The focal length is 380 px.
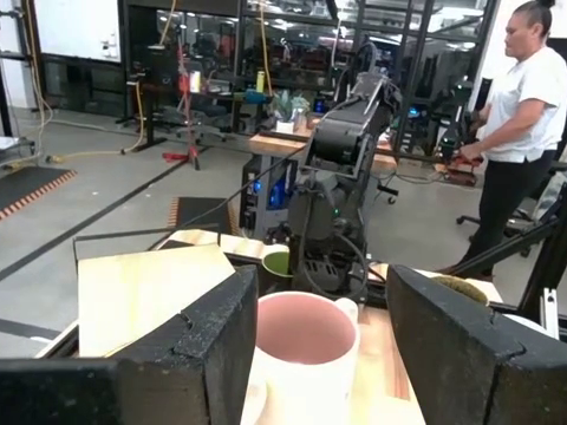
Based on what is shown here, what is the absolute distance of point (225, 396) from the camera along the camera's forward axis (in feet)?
0.231

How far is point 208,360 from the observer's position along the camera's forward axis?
2.36 inches

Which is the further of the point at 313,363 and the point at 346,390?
the point at 313,363

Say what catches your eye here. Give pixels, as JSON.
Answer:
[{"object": "person", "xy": [521, 108]}]

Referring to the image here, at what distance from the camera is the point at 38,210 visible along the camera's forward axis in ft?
10.515

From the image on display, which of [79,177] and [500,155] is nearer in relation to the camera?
[500,155]

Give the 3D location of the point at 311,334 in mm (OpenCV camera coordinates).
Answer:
(26, 114, 356)

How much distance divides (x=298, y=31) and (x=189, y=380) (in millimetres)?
5463

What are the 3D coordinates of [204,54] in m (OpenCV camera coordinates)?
(-1.040, -2.089, 5.075)

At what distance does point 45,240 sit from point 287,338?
9.742 feet

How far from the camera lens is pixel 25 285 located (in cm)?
226.8

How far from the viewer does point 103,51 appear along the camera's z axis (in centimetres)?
507.2

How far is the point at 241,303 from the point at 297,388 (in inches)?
9.00

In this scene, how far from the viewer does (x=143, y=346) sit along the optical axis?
0.061m

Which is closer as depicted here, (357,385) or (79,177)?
(357,385)

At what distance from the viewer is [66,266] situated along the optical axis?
250.4cm

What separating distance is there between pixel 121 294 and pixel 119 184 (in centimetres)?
375.8

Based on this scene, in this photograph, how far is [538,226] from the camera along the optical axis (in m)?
0.659
